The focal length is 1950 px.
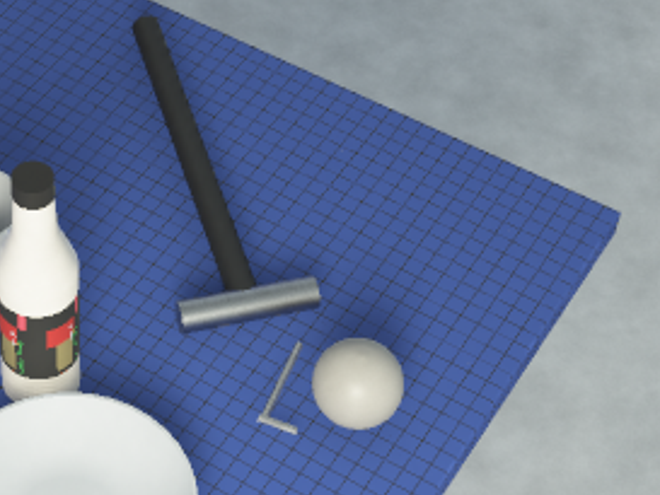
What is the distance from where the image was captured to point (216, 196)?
5.196 ft

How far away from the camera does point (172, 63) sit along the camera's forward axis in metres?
1.683

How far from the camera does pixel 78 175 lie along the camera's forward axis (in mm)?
1620

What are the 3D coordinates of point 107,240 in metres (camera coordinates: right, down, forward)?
(-0.179, -0.005, 1.577)

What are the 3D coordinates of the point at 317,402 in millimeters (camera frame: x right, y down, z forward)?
(-10, 114, 1456)

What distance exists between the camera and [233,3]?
9.133 ft

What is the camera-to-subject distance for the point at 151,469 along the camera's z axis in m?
1.421

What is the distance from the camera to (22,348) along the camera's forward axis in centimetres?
140.7

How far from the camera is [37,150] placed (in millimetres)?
1633

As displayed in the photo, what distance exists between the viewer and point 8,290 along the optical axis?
1.363m

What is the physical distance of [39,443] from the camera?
4.692 ft

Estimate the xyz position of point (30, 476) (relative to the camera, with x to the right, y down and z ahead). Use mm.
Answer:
(-218, 169, 1421)
